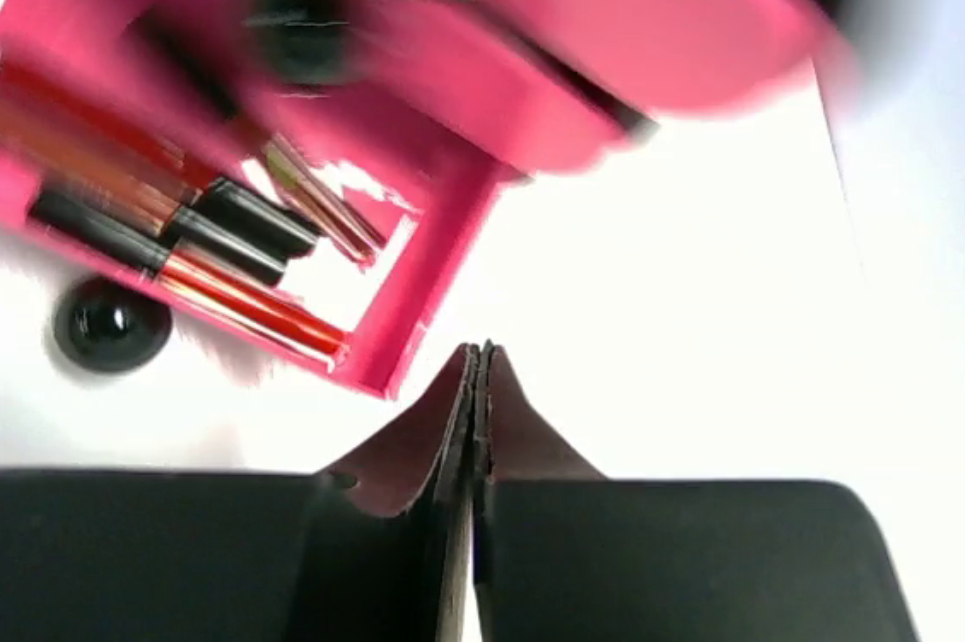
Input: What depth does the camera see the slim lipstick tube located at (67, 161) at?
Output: approx. 19.9 cm
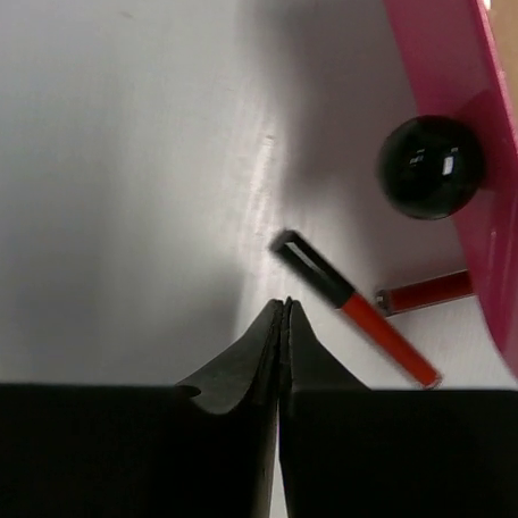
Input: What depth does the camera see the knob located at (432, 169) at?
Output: approx. 11.9 cm
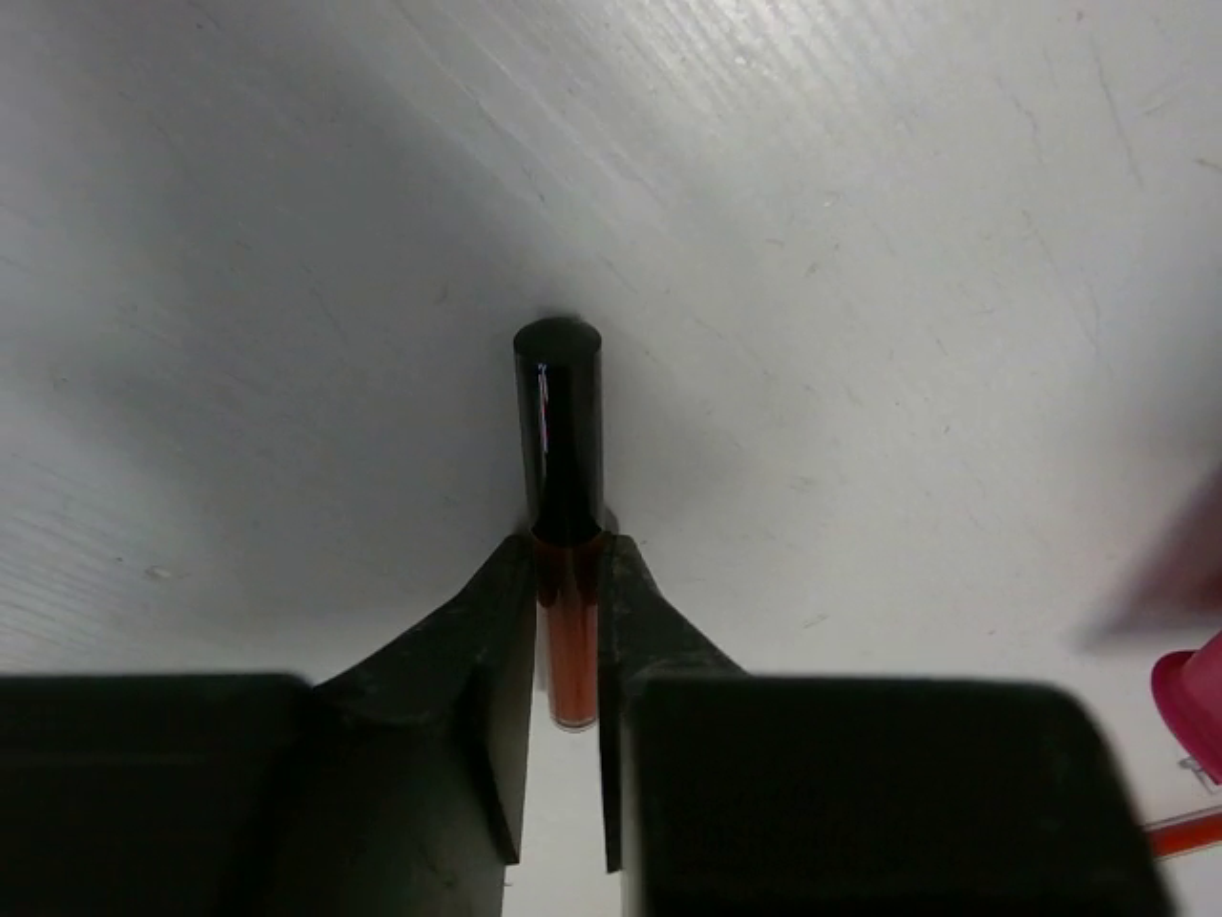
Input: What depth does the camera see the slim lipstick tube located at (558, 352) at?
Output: approx. 11.1 cm
